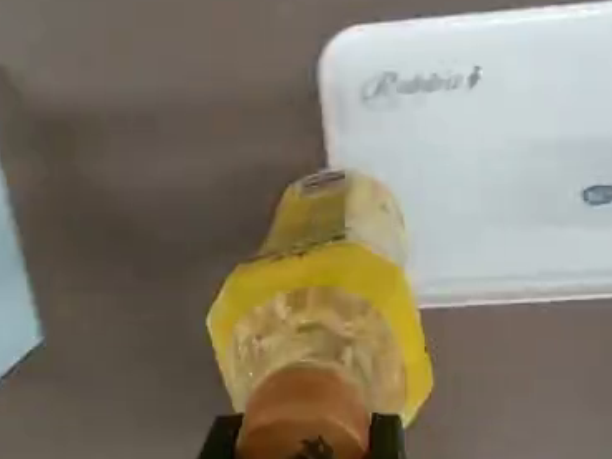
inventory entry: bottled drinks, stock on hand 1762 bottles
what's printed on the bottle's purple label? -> the bottle's label isn't purple, it's yellow.
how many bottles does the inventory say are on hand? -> the inventory lists 1762 bottles on hand.
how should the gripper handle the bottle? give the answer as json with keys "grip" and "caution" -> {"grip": "hold it firmly around the sides without crushing it", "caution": "keep it upright and move it slowly so it doesn't tip or spill"}
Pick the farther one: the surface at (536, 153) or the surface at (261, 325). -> surface at (536, 153)
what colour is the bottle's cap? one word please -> orange
